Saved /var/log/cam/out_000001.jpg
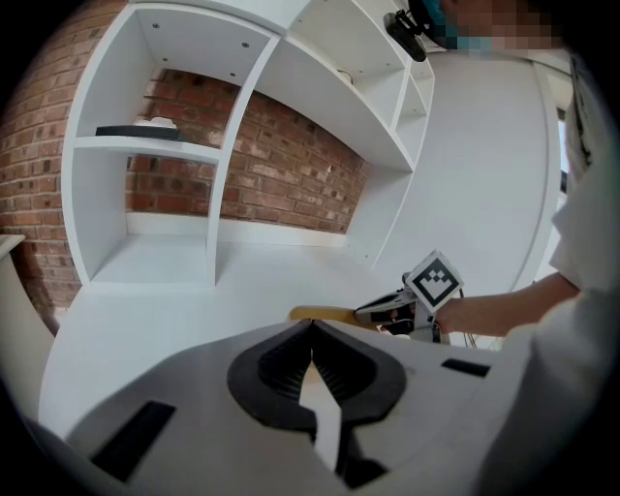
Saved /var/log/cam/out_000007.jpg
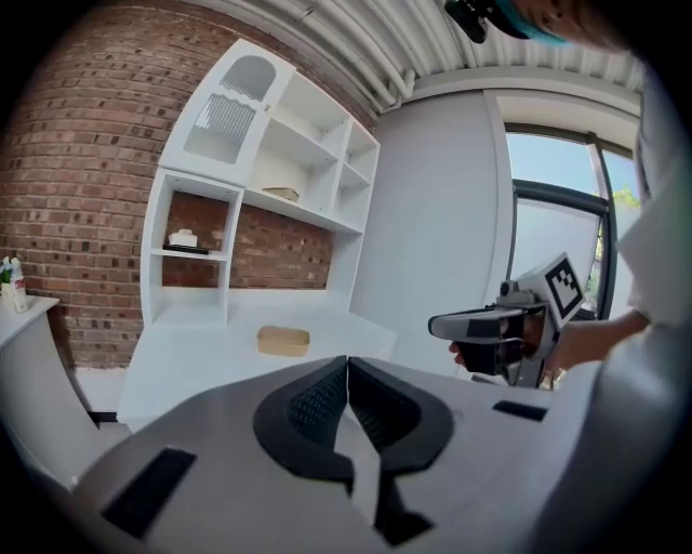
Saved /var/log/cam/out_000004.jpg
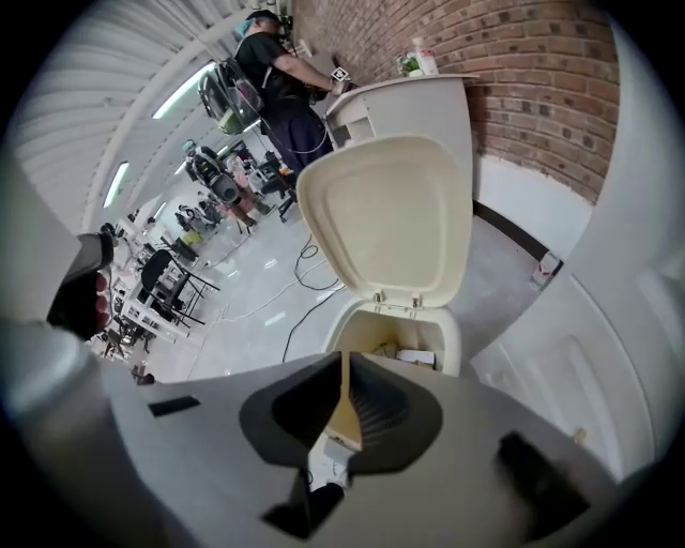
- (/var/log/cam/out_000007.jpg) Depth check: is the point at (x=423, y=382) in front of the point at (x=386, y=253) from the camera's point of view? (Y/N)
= Y
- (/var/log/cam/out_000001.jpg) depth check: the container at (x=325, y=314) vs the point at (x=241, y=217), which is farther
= point at (x=241, y=217)
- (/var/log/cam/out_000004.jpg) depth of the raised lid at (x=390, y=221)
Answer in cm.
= 17.3
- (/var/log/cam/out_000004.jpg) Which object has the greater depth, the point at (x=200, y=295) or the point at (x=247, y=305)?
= point at (x=200, y=295)
